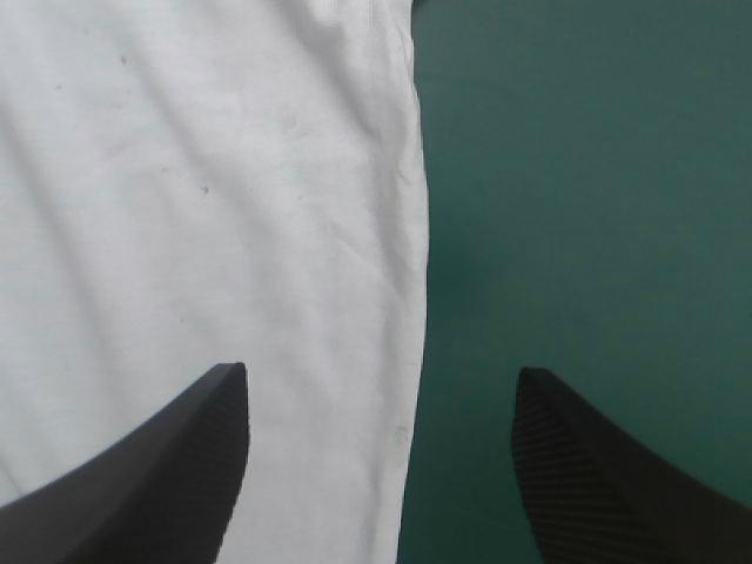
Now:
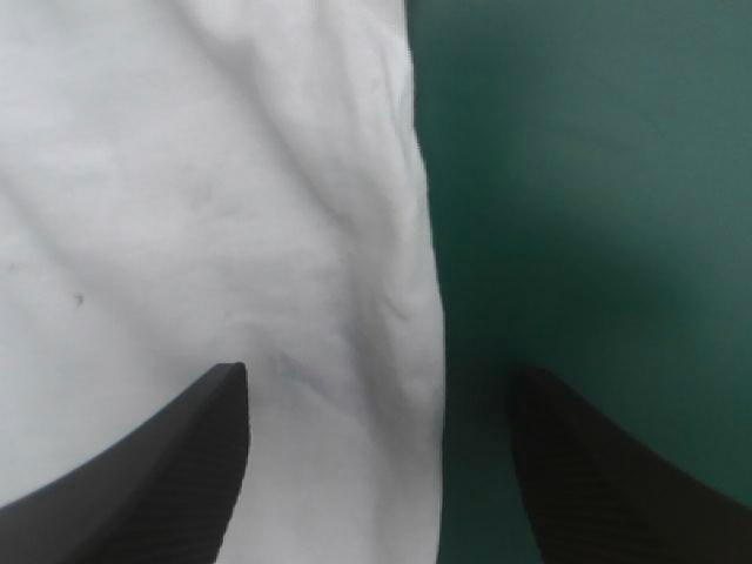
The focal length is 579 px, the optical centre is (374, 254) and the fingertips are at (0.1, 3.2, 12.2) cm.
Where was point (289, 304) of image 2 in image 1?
[338, 190]
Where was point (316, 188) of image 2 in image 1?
[360, 113]
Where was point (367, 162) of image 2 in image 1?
[391, 94]
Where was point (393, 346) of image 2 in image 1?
[401, 202]
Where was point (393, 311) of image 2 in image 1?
[402, 179]
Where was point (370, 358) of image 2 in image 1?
[385, 219]
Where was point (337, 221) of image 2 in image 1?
[370, 135]
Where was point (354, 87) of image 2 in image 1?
[389, 49]
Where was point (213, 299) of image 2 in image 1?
[292, 186]
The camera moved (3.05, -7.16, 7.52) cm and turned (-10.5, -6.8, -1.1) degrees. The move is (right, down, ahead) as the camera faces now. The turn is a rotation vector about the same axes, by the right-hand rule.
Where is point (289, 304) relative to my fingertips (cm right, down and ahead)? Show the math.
Same point in image 1: (338, 190)
Lens distortion: small
Corrected for the turn = (338, 190) rotated by (10.5, 6.8, 1.1) degrees = (409, 79)
Disparity in y = 79 - 304 = -225 px
Pixels from centre = 79 - 254 = -175 px
Depth = (focal length * move down - pixels from centre * move ahead) / disparity = (579 * (-7.16) - (-175) * 7.52) / (-225) = (-4145.64 - (-1316)) / (-225) = -2829.64 / (-225) = 12.6 cm
Right of the camera = (x - centre x) * depth / focal length = (289 - 374) * 12.6 / 579 = -1.8 cm
Down from the camera = (y - centre y) * depth / focal length = (304 - 254) * 12.6 / 579 = 1.1 cm
Offset = (right, down, depth) - fingertips = (-1.8, 1.1, 12.6) - (0.1, 3.2, 12.2) = (-1.9, -2.1, 0.4) cm
Would closing now pinch that exact spot? no
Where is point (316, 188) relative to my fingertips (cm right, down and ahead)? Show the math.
Same point in image 1: (360, 113)
Lens distortion: small
Corrected for the turn = (360, 113) rotated by (10.5, 6.8, 1.1) degrees = (434, -7)
Disparity in y = -7 - 188 = -195 px
Pixels from centre = -7 - 254 = -261 px
Depth = (focal length * move down - pixels from centre * move ahead) / disparity = (579 * (-7.16) - (-261) * 7.52) / (-195) = (-4145.64 - (-1962.72)) / (-195) = -2182.92 / (-195) = 11.2 cm
Right of the camera = (x - centre x) * depth / focal length = (316 - 374) * 11.2 / 579 = -1.1 cm
Down from the camera = (y - centre y) * depth / focal length = (188 - 254) * 11.2 / 579 = -1.3 cm
Offset = (right, down, depth) - fingertips = (-1.1, -1.3, 11.2) - (0.1, 3.2, 12.2) = (-1.2, -4.5, -1.0) cm
Would closing now pinch that exact spot? no
